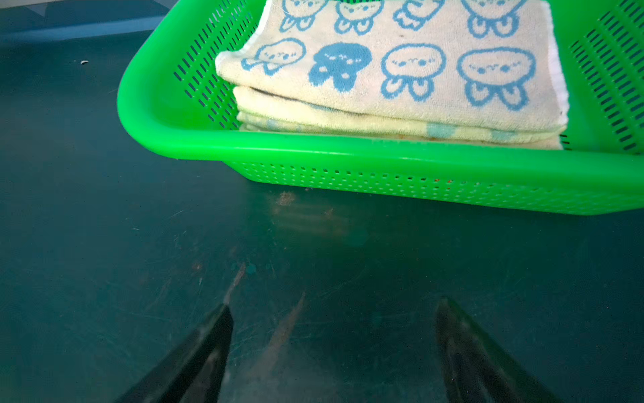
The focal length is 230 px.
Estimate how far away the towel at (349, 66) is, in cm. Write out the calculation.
Physical size ≈ 26.2 cm
Endpoints: (215, 66), (560, 66)
Size in pixels = 560 - 215 = 345 px
Depth = focal length · physical size / size in pixels = 230 · 26.2 / 345 = 17.5 cm
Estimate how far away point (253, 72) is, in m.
0.183
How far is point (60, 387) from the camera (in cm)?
15.2
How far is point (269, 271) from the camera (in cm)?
17.3
